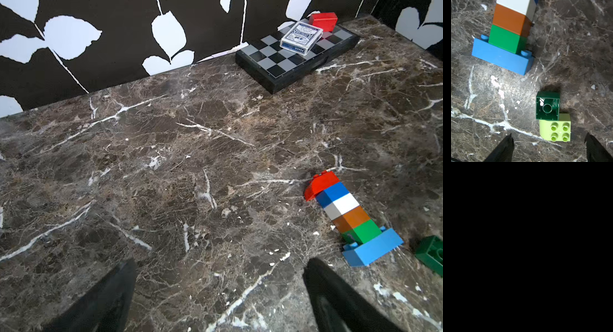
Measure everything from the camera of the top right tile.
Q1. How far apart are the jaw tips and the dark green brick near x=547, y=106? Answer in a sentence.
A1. It's 6 centimeters.

